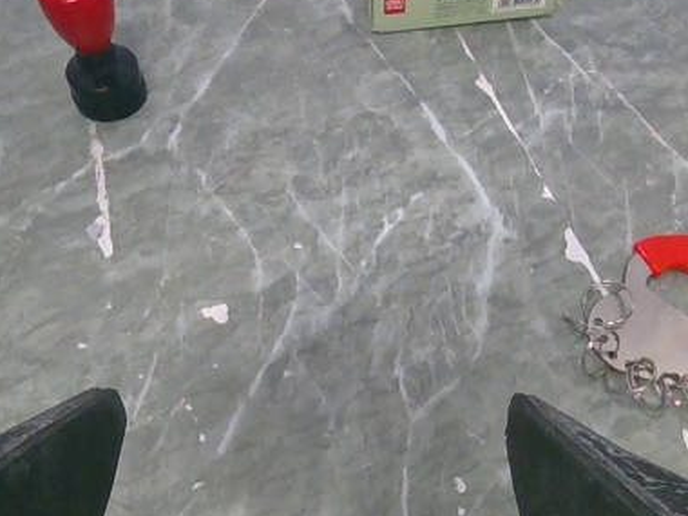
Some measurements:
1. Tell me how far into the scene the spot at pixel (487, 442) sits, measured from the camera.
11.6 in
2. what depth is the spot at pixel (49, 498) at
4.4 in
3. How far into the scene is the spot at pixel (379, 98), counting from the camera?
16.2 in
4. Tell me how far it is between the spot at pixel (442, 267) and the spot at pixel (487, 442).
3.6 in
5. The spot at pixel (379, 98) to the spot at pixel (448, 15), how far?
2.8 in
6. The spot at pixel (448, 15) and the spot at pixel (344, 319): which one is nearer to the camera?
the spot at pixel (344, 319)
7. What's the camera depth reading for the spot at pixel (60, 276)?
13.5 in
